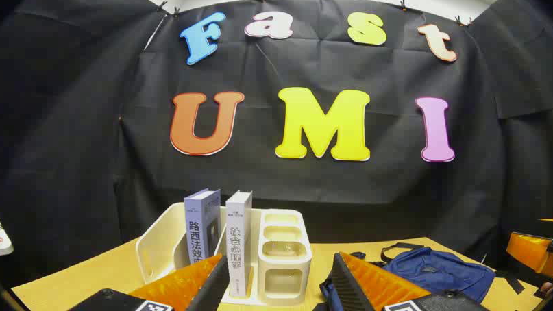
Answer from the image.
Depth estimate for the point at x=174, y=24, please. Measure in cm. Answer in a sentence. The distance between the lens and the point at x=174, y=24 is 85.1 centimeters.
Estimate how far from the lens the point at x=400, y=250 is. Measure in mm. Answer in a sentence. In this image, the depth of the point at x=400, y=250 is roughly 591 millimeters.
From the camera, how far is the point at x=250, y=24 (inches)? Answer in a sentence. From where the picture was taken, the point at x=250, y=24 is about 32.2 inches away.
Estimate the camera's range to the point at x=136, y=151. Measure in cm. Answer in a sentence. The point at x=136, y=151 has a depth from the camera of 75.3 centimeters.
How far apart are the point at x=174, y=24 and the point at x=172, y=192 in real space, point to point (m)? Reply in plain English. Straight-line distance, the point at x=174, y=24 to the point at x=172, y=192: 0.968 meters.
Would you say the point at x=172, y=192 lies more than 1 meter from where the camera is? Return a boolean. False
